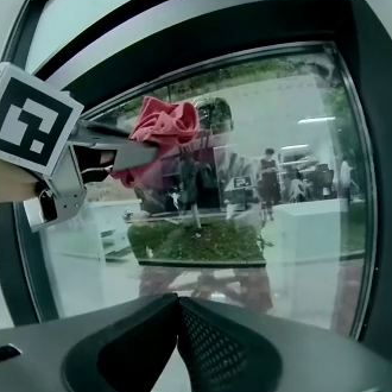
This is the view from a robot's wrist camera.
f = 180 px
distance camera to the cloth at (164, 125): 19.0 centimetres
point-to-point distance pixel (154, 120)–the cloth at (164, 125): 1.8 centimetres
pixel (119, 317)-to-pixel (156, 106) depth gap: 13.7 centimetres
